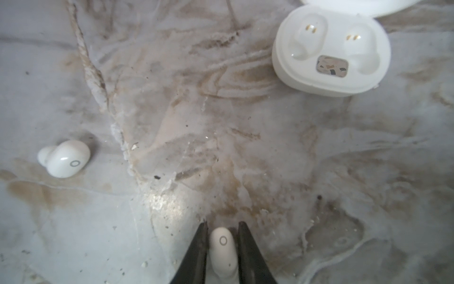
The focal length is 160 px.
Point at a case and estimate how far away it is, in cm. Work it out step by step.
Position in the image: (329, 51)
Edges: (274, 41), (389, 65)
Span in the image = √((389 − 274)² + (65 − 41)²) = 117 px
True span ≈ 6.1 cm
Depth = focal length × true span / span in the image = 160 × 6.1 / 117 = 8.3 cm
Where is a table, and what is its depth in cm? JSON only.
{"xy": [245, 123], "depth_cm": 9.9}
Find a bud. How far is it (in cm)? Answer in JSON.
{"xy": [223, 245], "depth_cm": 8.8}
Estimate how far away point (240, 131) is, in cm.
9.9
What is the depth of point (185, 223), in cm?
9.8
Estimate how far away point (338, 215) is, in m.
0.097
